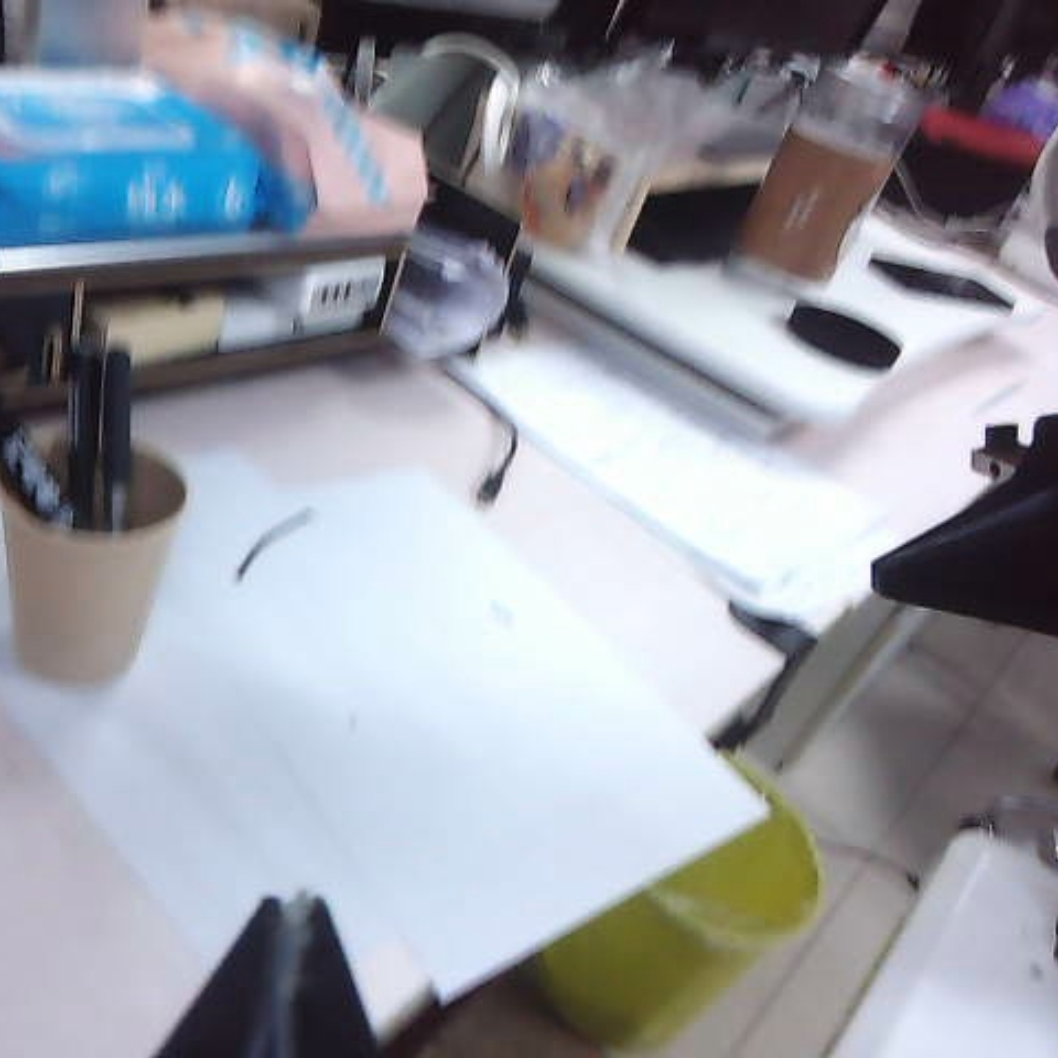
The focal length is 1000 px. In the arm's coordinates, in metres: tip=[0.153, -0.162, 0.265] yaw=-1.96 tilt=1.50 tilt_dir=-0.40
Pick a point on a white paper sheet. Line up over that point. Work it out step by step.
White paper sheet: pixel (380, 726)
Where the gripper would land: below the image
Offset right in the image ≈ 0.057 m
Offset up in the image ≈ 0.282 m
Image right, in the arm's axes = (cos(yaw), sin(yaw)) = (cos(-1.96), sin(-1.96)) = (-0.379, -0.925)
Image up, in the arm's axes = (-sin(yaw), cos(yaw)) = (0.925, -0.379)
Move = offset right · image right + offset up · image up = 0.057 · (-0.379, -0.925) + 0.282 · (0.925, -0.379) = (0.239, -0.160) m
Goal = tip + move = (0.153, -0.162) + (0.239, -0.160) = (0.392, -0.322) m
Length of the move = √(0.239² + (-0.160)²) = 0.288 m
Already lined up (within 0.02 m)? 0.288 ≥ 0.02, so no
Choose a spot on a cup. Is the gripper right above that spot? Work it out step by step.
Cup: pixel (80, 583)
Where the gripper would land: below the image
Offset right in the image ≈ -0.079 m
Offset up in the image ≈ 0.256 m
Image right, in the arm's axes = (cos(yaw), sin(yaw)) = (cos(-1.96), sin(-1.96)) = (-0.379, -0.925)
Image up, in the arm's axes = (-sin(yaw), cos(yaw)) = (0.925, -0.379)
Move = offset right · image right + offset up · image up = -0.079 · (-0.379, -0.925) + 0.256 · (0.925, -0.379) = (0.267, -0.024) m
Goal = tip + move = (0.153, -0.162) + (0.267, -0.024) = (0.420, -0.186) m
Length of the move = √(0.267² + (-0.024)²) = 0.268 m
Lined up (within 0.02 m)? 0.268 ≥ 0.02, so no
